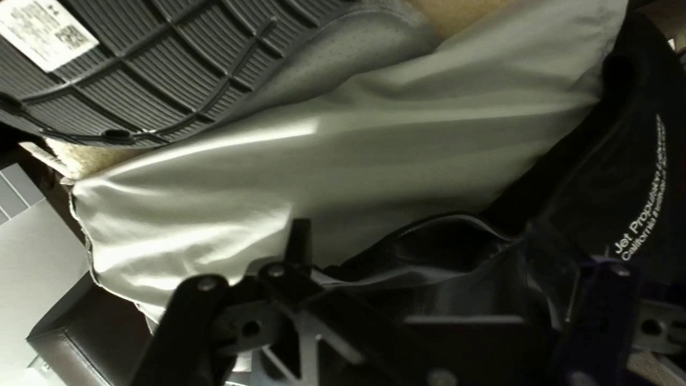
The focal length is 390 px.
* **greater camera distance (the grey cloth at (321, 160), pixel (262, 290)):** The grey cloth at (321, 160).
* **pixel (48, 240) camera depth:** 1195 mm.
* **pixel (428, 325) z-depth:** 97 mm.
* **pixel (359, 125) distance from viewpoint:** 231 mm.
* **measured depth of pixel (348, 148):** 240 mm.
* **est. distance the grey cloth at (321, 160) to pixel (348, 148):** 18 mm.
